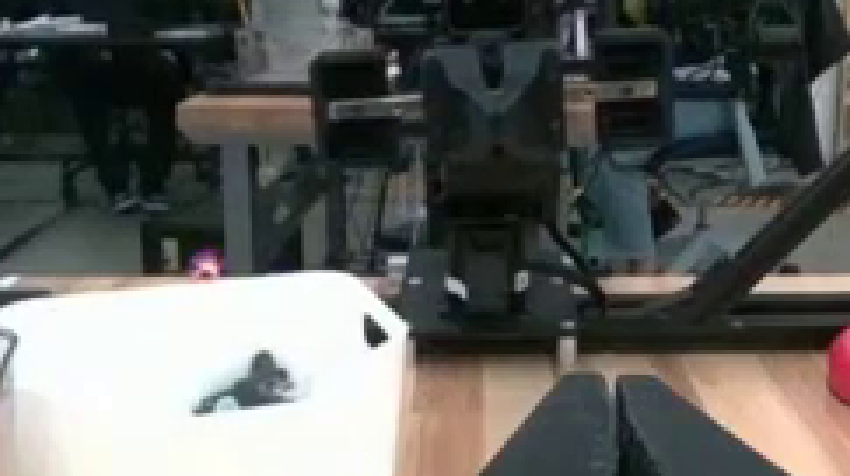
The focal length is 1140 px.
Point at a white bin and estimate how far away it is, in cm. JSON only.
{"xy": [134, 463], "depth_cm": 51.3}
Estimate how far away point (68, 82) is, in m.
4.206
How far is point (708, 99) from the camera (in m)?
2.326
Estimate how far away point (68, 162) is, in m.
4.628
